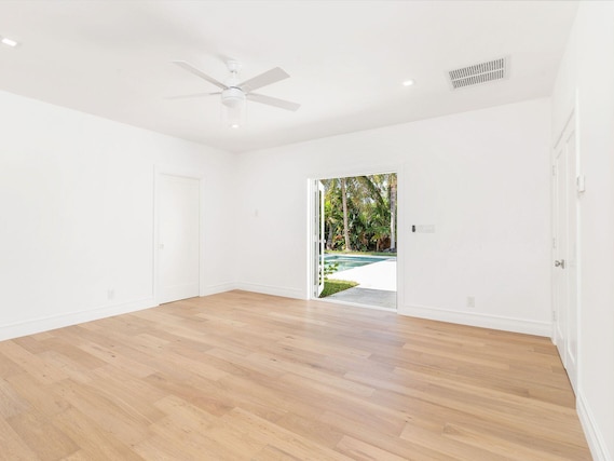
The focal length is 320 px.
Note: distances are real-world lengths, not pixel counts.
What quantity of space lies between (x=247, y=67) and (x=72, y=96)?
7.24 ft

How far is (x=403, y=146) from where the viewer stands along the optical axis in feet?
15.1

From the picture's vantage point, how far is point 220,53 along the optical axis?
271 cm

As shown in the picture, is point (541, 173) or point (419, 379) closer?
point (419, 379)

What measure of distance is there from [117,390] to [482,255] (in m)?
4.06

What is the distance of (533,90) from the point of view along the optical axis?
3.49m

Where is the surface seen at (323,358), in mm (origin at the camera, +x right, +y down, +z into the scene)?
(150, 1202, 3032)

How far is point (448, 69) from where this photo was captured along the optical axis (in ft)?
9.95

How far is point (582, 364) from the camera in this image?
2106mm

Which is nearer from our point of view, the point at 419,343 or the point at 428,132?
the point at 419,343

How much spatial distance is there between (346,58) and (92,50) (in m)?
2.14

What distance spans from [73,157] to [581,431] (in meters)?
5.50

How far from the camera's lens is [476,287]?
13.3ft

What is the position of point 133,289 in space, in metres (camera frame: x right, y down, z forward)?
(-2.55, 0.87, 4.70)

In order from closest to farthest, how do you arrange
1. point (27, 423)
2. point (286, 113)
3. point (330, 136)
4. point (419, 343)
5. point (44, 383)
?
point (27, 423) → point (44, 383) → point (419, 343) → point (286, 113) → point (330, 136)

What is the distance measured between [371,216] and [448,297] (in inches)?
384

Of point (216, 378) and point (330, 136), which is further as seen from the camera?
point (330, 136)

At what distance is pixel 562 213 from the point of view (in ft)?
9.63

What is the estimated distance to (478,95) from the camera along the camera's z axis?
11.9ft

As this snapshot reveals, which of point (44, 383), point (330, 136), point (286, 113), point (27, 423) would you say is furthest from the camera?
point (330, 136)

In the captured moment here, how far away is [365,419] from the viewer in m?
2.08

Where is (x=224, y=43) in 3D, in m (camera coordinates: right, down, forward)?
(-0.66, -1.49, 2.57)

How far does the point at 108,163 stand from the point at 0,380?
2.85 metres
